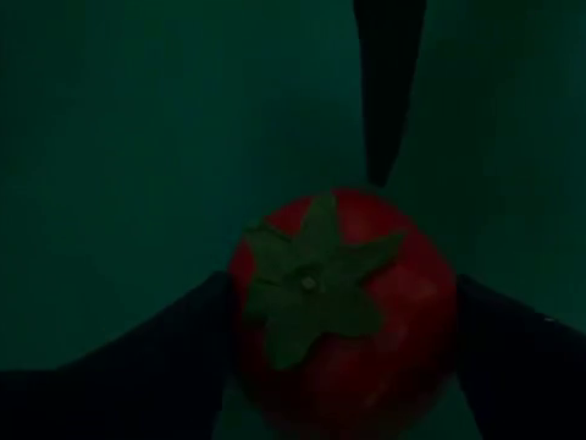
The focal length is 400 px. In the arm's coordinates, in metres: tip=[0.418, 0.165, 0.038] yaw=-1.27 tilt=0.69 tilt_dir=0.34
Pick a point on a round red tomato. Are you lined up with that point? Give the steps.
Round red tomato: pixel (344, 276)
Going straight down, the gripper lands at: (341, 289)
Error right in the picture ≈ 0.000 m
Error up in the picture ≈ -0.001 m
Picture right, in the arm's axes = (cos(yaw), sin(yaw)) = (cos(-1.27), sin(-1.27)) = (0.296, -0.955)
Picture up, in the arm's axes = (-sin(yaw), cos(yaw)) = (0.955, 0.296)
Move = error right · picture right + error up · picture up = 0.000 · (0.296, -0.955) + (-0.001) · (0.955, 0.296) = (-0.001, 0.000) m
Target = tip + move = (0.418, 0.165) + (-0.001, 0.000) = (0.417, 0.165) m
Distance to move = √((-0.001)² + 0.000²) = 0.001 m
Lined up (within 0.02 m)? 0.001 < 0.02, so yes
